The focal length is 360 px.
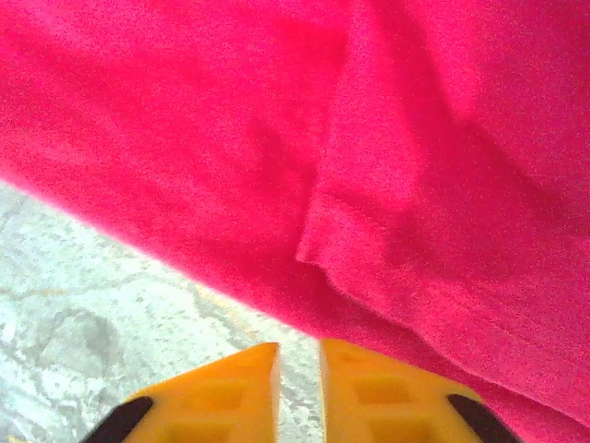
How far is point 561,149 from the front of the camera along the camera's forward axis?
0.112 metres

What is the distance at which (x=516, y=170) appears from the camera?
0.375 ft

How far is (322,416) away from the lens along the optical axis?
13.8 cm

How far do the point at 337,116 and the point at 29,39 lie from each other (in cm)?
10.1

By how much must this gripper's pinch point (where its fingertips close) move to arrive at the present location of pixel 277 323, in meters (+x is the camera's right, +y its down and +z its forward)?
(-0.008, 0.001, 0.037)

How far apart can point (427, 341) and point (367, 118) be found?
0.264 feet

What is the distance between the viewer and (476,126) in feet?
0.367

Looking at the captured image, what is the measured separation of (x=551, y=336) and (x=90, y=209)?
16.7 centimetres

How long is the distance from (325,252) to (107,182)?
0.256 ft

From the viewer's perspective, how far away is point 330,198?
0.118m

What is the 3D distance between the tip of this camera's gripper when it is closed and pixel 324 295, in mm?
36

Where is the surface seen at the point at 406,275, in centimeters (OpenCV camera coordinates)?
(3.7, 1.8, 12.2)

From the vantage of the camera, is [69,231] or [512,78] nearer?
[512,78]

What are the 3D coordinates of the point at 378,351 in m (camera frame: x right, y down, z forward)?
(0.030, 0.047, 0.131)

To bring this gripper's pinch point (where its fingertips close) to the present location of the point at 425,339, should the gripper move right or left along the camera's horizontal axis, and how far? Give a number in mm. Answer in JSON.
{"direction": "right", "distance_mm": 45}

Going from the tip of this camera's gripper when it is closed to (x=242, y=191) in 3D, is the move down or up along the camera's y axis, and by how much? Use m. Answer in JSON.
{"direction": "up", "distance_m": 0.045}

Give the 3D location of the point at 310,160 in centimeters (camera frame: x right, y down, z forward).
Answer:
(0.4, -2.0, 11.6)

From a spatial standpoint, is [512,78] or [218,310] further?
[218,310]

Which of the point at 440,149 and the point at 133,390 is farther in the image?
the point at 133,390

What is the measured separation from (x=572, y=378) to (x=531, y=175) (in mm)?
76

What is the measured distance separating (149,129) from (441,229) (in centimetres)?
10.1

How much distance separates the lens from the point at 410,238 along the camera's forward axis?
117mm

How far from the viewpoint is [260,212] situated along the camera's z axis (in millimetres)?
120

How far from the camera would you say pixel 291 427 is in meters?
0.140

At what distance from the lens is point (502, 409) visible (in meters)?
0.133
